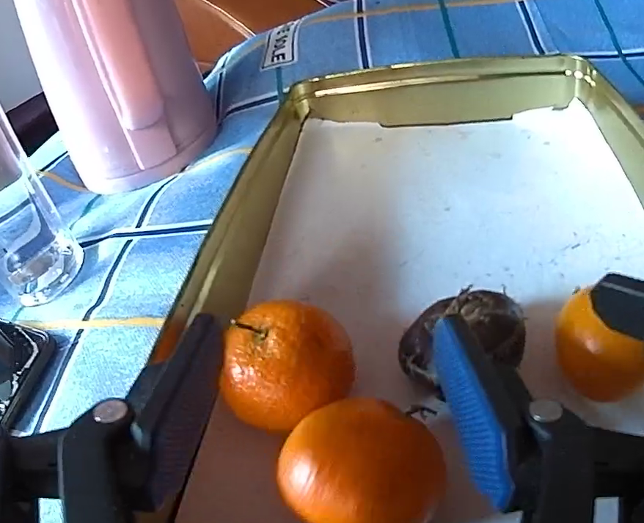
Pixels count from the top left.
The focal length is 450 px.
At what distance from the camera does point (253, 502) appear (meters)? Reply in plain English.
It's about 0.14 meters away.
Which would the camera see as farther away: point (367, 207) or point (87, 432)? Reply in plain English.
Point (367, 207) is deeper.
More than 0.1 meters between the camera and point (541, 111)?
yes
